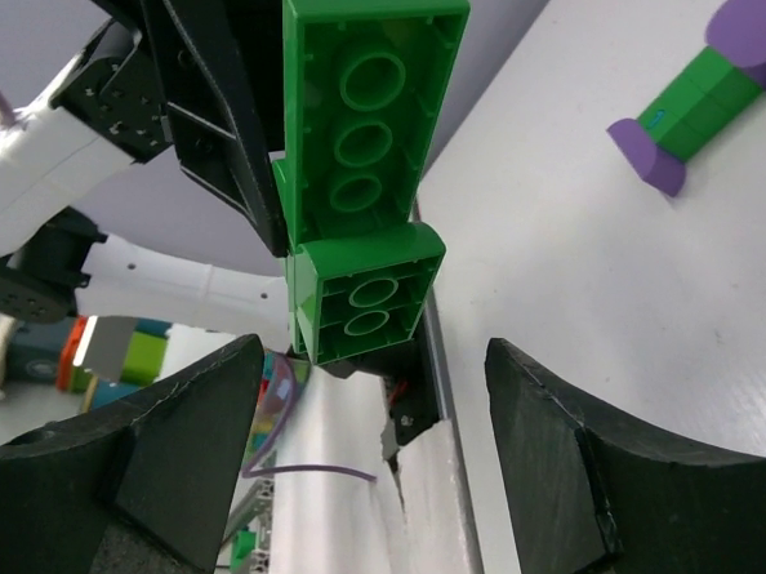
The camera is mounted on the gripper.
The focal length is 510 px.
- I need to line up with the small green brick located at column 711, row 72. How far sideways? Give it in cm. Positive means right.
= +19.6
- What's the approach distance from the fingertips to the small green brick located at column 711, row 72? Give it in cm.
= 20.9
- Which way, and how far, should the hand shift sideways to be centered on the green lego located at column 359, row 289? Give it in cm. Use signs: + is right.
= -0.3
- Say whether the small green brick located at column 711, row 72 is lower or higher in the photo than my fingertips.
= higher
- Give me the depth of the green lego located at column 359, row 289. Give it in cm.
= 12.8
